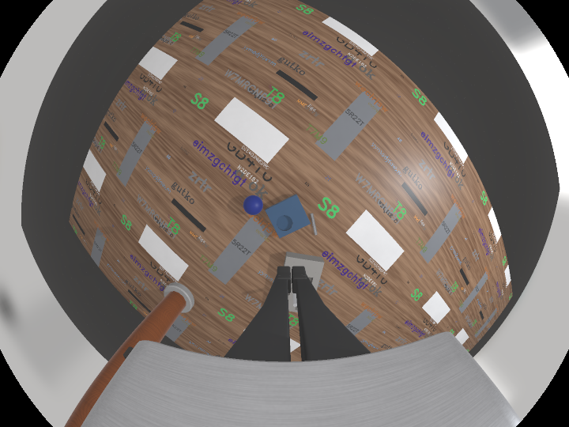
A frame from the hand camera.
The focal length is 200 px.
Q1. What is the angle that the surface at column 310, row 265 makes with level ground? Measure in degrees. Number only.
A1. 2

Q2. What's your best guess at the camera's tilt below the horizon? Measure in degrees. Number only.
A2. 80

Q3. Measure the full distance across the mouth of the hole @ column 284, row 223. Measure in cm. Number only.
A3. 3

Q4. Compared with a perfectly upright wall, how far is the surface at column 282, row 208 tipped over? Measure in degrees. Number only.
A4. 89

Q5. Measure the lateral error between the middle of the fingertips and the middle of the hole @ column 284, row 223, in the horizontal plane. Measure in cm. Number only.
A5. 2

